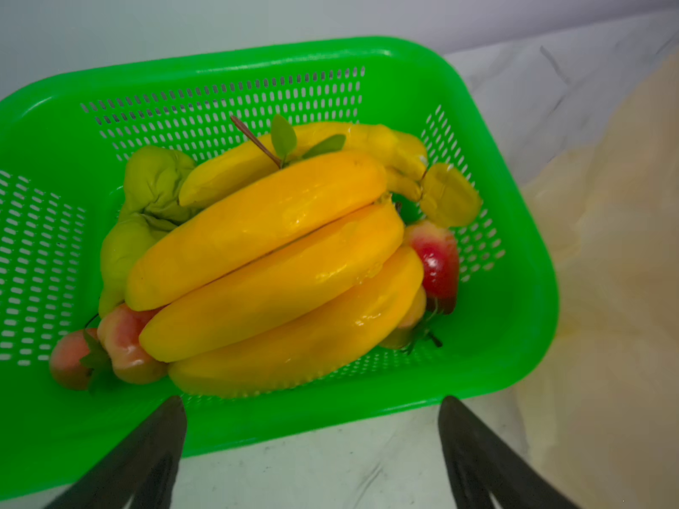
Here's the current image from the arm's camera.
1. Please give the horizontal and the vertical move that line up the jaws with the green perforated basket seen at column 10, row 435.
The move is 0.174 meters left and 0.075 meters down.
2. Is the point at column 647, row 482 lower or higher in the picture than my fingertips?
In the picture, the point at column 647, row 482 appears lower than the fingertips.
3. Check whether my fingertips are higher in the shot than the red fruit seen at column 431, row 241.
No.
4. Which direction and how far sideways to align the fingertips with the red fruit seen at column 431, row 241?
For the red fruit seen at column 431, row 241: 0.089 meters right.
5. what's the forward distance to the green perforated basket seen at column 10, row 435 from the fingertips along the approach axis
About 0.043 meters, forward only.
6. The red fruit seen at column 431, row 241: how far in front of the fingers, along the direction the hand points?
0.131 meters forward.
